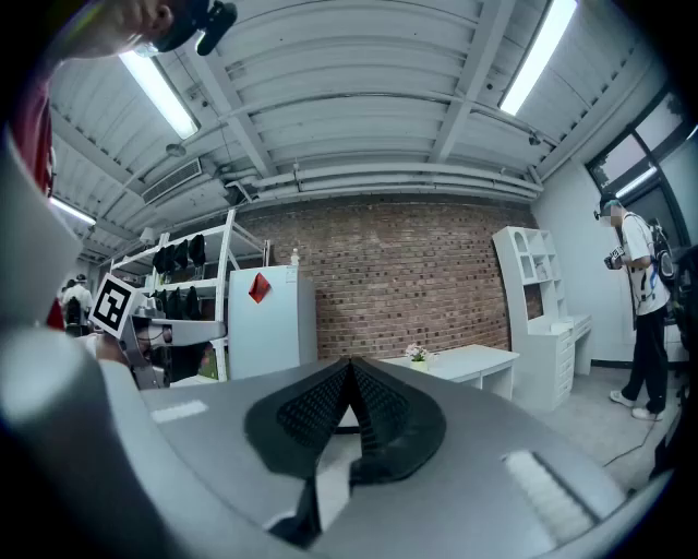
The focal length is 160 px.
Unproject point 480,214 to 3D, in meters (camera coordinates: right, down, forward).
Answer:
(1.640, -0.800, 1.685)

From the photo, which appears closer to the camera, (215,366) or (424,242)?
(215,366)

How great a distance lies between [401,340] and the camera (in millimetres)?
1444

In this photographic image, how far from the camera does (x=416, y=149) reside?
4.939 feet

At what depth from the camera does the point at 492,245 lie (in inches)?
62.71

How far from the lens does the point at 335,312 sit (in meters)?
1.525

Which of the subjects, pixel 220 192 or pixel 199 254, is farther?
pixel 220 192

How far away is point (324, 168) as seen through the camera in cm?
136.5

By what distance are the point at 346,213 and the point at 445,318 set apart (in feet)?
4.962

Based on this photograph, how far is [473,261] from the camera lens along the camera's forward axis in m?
1.565

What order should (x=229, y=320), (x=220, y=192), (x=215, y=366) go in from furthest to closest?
(x=220, y=192)
(x=215, y=366)
(x=229, y=320)

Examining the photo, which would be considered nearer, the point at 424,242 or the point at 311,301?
the point at 311,301

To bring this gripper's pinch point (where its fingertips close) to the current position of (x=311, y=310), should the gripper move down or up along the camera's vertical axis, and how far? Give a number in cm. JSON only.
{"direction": "down", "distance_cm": 21.9}

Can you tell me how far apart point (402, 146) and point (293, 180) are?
1.255 m

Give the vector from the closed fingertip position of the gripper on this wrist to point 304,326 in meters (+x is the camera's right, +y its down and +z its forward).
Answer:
(-0.309, 0.286, 0.973)

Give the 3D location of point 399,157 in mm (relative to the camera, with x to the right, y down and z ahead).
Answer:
(573, -1406, 1633)

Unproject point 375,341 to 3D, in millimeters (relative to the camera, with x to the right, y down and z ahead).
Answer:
(231, 587, 1452)

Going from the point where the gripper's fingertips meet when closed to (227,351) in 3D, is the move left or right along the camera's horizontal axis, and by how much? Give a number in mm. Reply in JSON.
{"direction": "left", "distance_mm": 844}

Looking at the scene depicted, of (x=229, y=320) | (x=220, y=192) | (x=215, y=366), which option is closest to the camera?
(x=229, y=320)

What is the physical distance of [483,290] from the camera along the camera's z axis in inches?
58.81

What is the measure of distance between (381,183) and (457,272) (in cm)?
124.4

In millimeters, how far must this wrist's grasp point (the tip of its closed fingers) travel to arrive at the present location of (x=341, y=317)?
1446

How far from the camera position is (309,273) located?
1.620 meters

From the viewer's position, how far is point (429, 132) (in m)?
1.278

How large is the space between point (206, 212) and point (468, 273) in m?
3.275

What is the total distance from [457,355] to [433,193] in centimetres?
180.2

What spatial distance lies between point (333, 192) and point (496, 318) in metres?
2.337
